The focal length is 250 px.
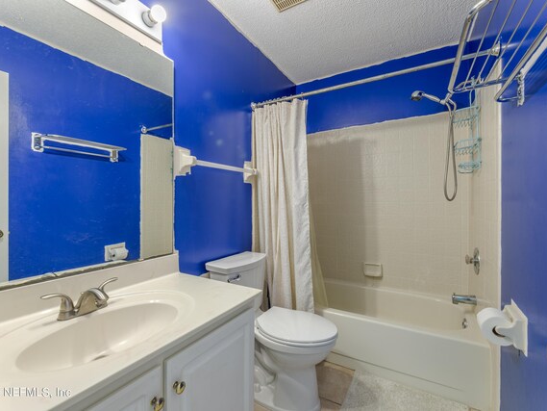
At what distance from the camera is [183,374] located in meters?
0.73

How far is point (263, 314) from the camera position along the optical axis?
1.53 metres

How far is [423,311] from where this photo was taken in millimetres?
2066

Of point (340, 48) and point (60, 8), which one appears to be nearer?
point (60, 8)

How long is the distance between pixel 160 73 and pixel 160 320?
1159mm

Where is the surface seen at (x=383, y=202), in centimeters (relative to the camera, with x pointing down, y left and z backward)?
(-3, -101, -228)

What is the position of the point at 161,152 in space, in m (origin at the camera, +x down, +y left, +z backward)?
(-0.27, 0.57, -1.28)

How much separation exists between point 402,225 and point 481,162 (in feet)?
2.68

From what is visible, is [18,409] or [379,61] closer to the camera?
[18,409]

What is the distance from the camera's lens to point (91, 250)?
996 millimetres

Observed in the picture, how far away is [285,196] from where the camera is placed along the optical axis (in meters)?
1.79

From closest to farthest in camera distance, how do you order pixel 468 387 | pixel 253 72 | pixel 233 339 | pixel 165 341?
pixel 165 341 → pixel 233 339 → pixel 468 387 → pixel 253 72

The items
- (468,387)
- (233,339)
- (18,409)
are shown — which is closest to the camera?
(18,409)

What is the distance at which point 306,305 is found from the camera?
1717 millimetres

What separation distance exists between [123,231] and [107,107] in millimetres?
537

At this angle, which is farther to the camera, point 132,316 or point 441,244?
point 441,244

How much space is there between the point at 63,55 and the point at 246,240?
1390 mm

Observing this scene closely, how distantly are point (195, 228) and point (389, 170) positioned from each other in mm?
1765

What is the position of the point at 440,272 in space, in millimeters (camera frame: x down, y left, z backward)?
(555, -1381, -2056)

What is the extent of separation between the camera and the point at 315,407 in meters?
1.37

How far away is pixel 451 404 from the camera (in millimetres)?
1415

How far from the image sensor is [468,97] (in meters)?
1.94

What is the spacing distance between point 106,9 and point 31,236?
0.97 metres
